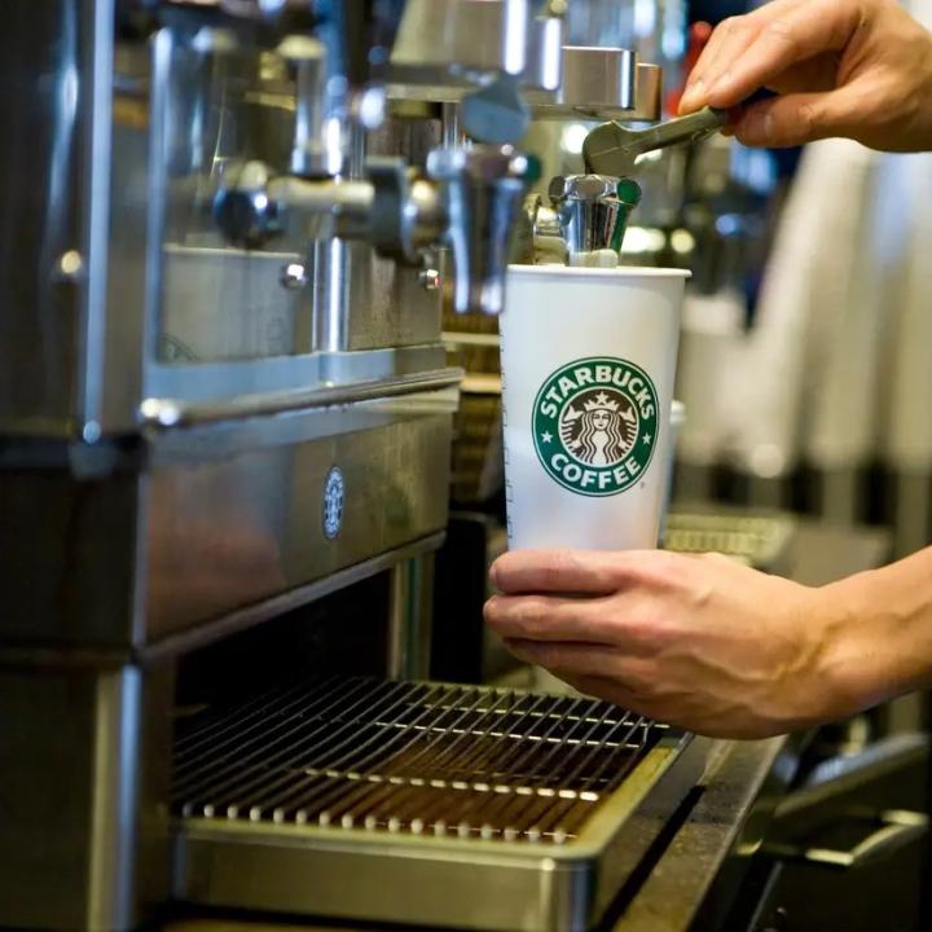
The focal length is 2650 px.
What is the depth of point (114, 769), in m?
1.142
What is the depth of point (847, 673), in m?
1.273
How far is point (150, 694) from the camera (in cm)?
115.9
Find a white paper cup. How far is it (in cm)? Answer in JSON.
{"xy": [589, 403], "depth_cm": 127.2}
